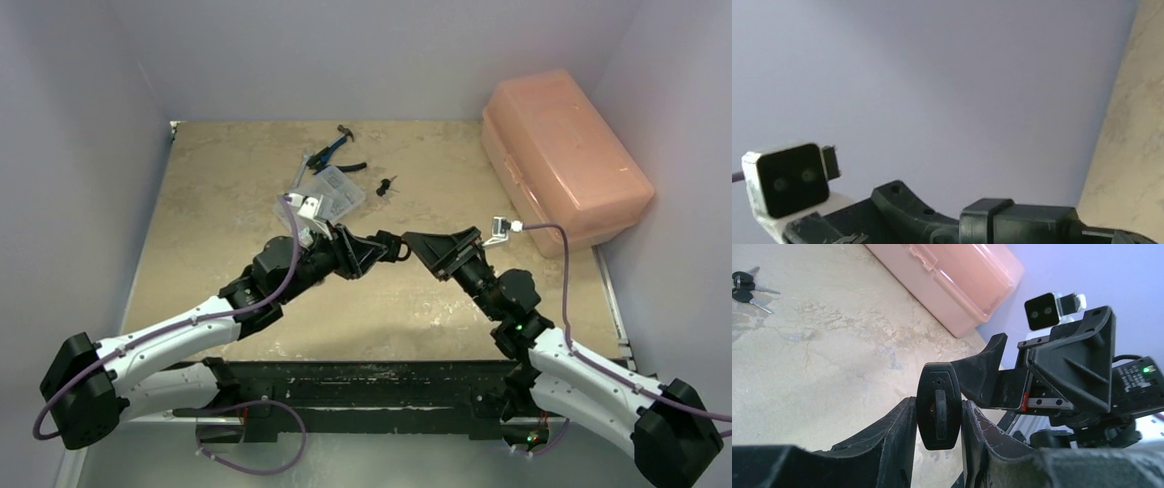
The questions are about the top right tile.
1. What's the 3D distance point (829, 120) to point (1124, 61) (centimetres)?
approx 55.5 centimetres
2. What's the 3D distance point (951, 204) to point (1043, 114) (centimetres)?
approx 24.3 centimetres
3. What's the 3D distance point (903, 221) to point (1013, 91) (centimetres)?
approx 60.1 centimetres
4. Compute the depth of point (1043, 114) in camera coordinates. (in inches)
Approximately 32.7 inches.
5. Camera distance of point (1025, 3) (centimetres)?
The depth is 87.6 centimetres.
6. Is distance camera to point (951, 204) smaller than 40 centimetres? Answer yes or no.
no
